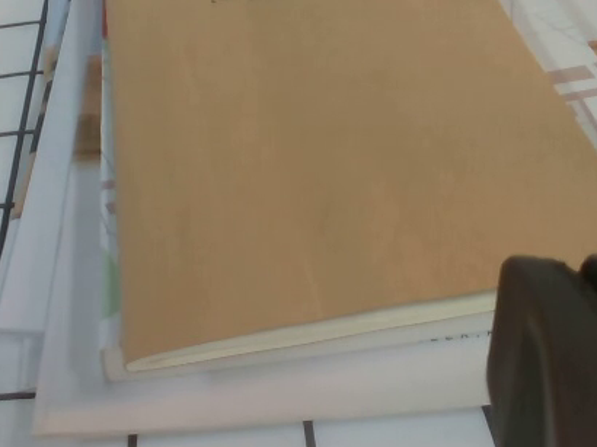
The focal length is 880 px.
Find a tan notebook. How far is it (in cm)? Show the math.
Pixel: (350, 111)
Endpoints: (114, 146), (557, 93)
Apparent size = sqrt((557 - 114)^2 + (146 - 93)^2) = 446 px
Physical size: about 14.0 cm
Depth = focal length * physical size / apparent size = 880 * 14.0 / 446 = 27.6 cm
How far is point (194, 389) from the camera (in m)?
0.241
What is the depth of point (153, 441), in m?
0.240
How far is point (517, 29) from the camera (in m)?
0.322
